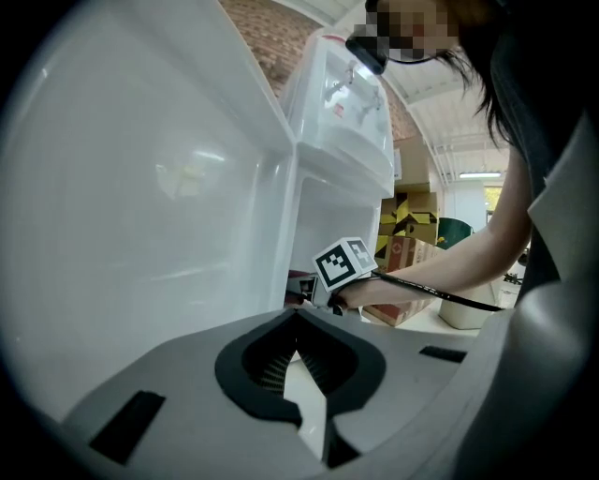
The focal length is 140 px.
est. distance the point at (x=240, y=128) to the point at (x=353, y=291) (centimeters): 28
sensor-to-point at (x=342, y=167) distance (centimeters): 25
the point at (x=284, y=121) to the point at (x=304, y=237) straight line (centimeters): 34
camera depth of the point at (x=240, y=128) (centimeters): 12
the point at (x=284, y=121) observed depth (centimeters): 14
